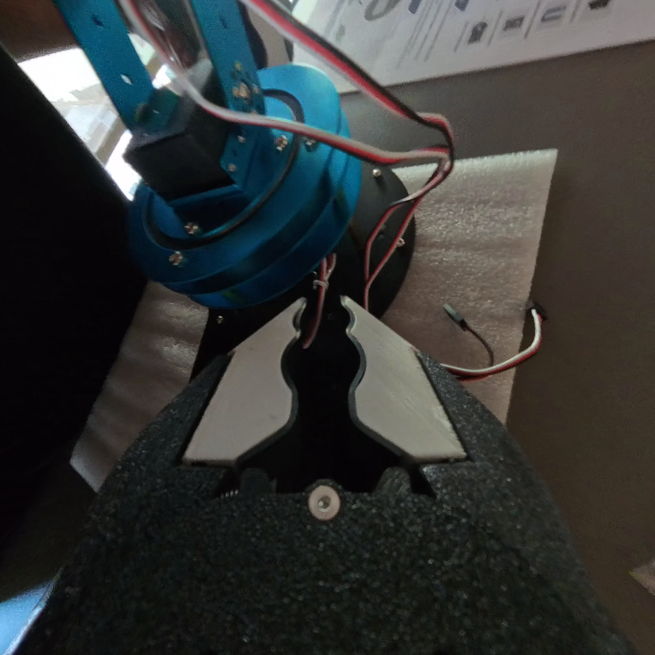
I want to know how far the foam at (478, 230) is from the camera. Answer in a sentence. Judging by eye, the foam at (478, 230) is 145 mm from the camera.
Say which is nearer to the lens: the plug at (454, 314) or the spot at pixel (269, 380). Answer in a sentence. When the plug at (454, 314) and the spot at pixel (269, 380) are compared by distance to the camera, the closer is the spot at pixel (269, 380).
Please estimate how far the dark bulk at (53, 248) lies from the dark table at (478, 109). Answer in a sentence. A straight line from the dark bulk at (53, 248) to the dark table at (478, 109) would be 315 mm long.
